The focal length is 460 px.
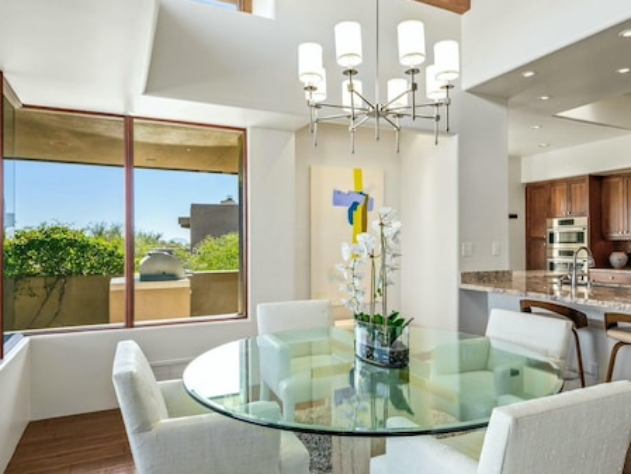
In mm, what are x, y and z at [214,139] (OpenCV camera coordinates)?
(-884, -855, 4199)

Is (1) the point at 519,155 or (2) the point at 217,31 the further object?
(1) the point at 519,155

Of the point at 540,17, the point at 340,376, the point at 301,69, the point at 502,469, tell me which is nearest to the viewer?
the point at 502,469

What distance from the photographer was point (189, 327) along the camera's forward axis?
3.97 metres

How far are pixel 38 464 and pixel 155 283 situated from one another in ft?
5.08

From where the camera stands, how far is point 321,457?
107 inches

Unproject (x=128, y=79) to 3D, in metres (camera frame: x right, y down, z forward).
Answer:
(-1.20, -1.02, 3.12)

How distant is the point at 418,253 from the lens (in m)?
4.88

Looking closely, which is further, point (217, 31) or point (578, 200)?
point (578, 200)

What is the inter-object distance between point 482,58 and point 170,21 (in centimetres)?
254

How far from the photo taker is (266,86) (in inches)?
144

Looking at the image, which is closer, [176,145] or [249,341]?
[249,341]

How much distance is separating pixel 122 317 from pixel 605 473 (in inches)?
139

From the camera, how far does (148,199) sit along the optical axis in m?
3.99

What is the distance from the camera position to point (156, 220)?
4.01 m

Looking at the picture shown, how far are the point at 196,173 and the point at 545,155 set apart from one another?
5651mm

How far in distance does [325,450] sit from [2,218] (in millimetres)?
2507

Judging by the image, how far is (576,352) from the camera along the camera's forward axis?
3.37 metres

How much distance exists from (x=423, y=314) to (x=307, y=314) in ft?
6.29

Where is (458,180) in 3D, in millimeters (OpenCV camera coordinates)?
(1348, -523, 4254)

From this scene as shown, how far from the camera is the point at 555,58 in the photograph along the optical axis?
3.34 m

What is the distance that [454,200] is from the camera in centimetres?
427

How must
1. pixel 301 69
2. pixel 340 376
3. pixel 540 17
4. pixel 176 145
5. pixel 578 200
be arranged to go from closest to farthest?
pixel 340 376, pixel 301 69, pixel 540 17, pixel 176 145, pixel 578 200
